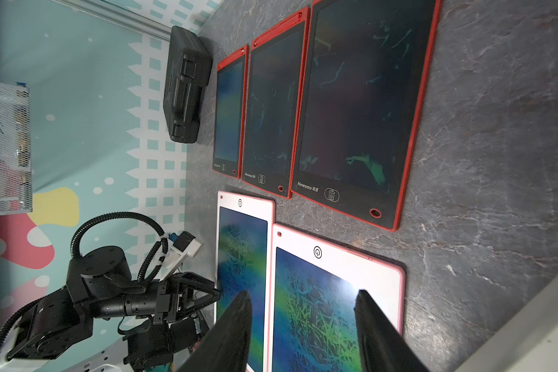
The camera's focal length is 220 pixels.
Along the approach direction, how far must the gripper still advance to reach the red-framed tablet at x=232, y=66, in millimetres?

approximately 415 mm

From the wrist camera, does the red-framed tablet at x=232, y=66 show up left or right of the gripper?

left

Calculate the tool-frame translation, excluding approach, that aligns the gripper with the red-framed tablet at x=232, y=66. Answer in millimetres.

left by 144 mm / up by 93 mm

